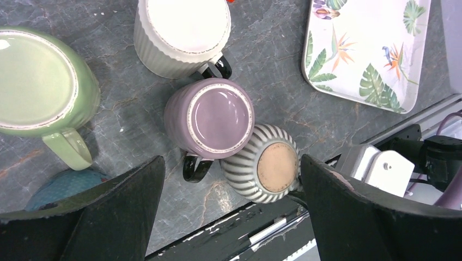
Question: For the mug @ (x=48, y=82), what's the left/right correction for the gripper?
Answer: 13.7 cm to the left.

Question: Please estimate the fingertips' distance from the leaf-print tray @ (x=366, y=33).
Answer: 42.4 cm in a straight line.

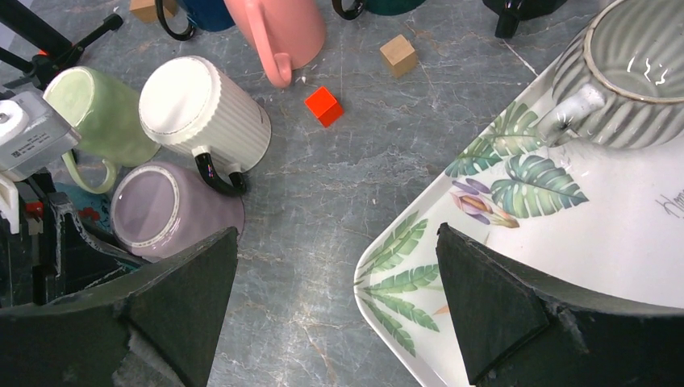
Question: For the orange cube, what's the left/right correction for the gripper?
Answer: 1.7 cm to the left.

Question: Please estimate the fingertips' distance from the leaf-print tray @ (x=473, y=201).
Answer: 18.9 cm in a straight line.

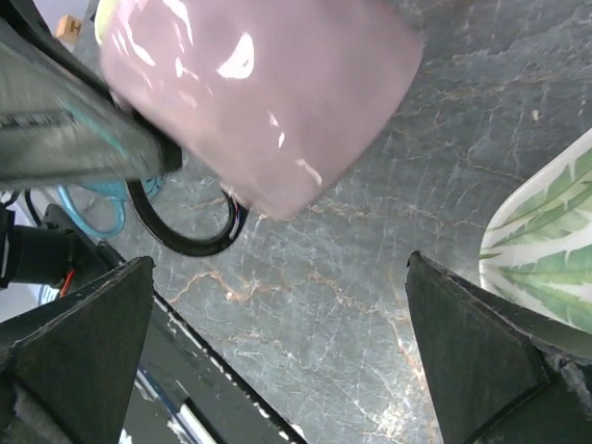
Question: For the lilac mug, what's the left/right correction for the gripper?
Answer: 0.6 cm to the left.

